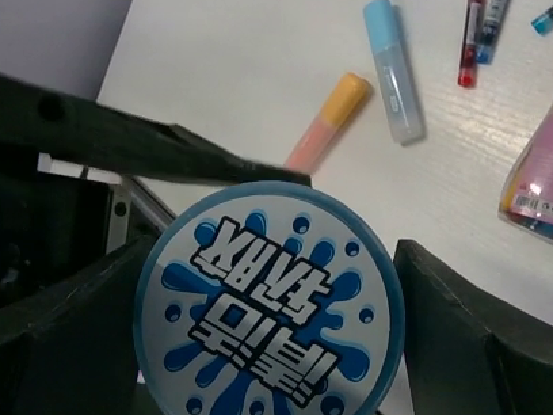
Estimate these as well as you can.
### Give me the direct distance from the spot at (x=464, y=95) to the patterned lid at pixel (x=269, y=328). [cm]
30.5 cm.

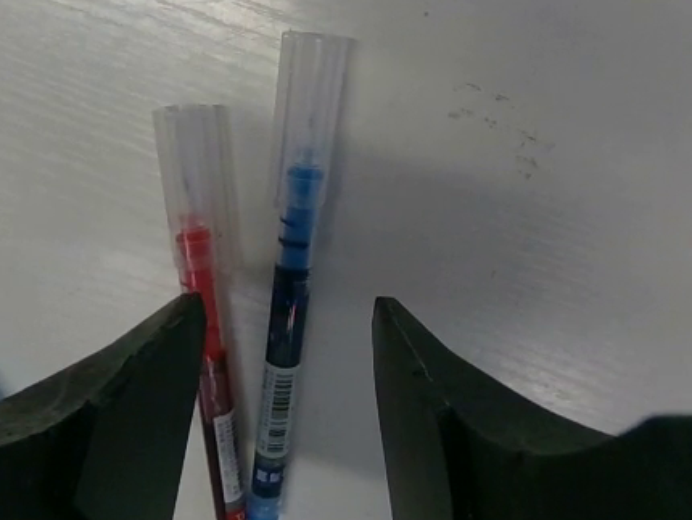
### Give me the direct distance from the red pen at pixel (x=216, y=388) to the blue pen at pixel (x=293, y=285). [cm]
3.8 cm.

